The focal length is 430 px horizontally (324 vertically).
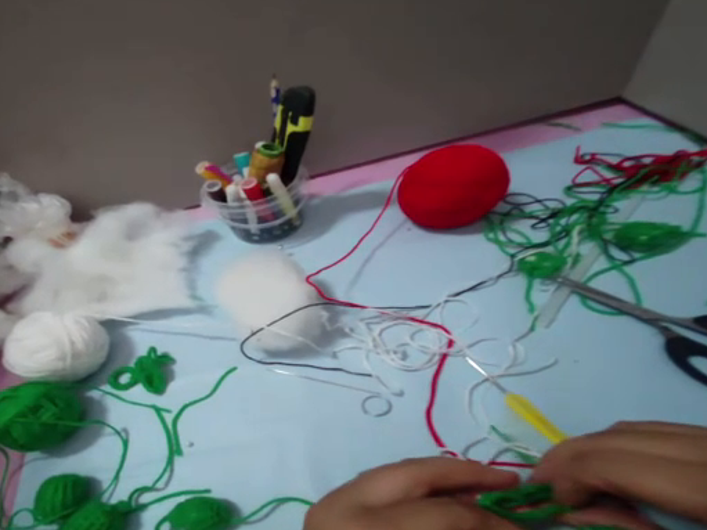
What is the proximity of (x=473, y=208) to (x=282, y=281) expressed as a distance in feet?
0.58

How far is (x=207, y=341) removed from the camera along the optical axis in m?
0.34

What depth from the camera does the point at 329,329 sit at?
1.036 ft

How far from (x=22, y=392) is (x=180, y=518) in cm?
15.8

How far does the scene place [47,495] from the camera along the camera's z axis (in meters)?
0.21

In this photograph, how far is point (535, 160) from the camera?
19.01 inches

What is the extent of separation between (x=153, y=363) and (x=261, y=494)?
147 mm

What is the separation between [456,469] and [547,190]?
1.135 feet

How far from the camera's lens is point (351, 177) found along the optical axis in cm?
50.7

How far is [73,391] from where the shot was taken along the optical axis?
0.30 metres

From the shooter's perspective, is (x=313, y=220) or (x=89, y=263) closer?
(x=89, y=263)

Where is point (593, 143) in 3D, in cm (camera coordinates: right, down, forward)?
(20.7, -14.2, 48.8)

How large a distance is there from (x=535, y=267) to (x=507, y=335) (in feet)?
0.25

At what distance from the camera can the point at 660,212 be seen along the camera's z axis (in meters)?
0.42

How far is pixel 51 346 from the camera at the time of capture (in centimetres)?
27.1

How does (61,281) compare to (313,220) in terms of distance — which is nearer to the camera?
(61,281)

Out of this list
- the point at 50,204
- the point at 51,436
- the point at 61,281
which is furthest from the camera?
the point at 50,204

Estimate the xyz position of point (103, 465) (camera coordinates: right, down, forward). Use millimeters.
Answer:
(-172, 186, 252)

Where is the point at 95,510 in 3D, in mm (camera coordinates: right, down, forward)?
(-151, 195, 209)

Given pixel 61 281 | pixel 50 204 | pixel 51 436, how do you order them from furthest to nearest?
pixel 50 204 > pixel 61 281 > pixel 51 436

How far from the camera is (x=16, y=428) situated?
22.7cm

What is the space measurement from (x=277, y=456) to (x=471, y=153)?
1.089 ft
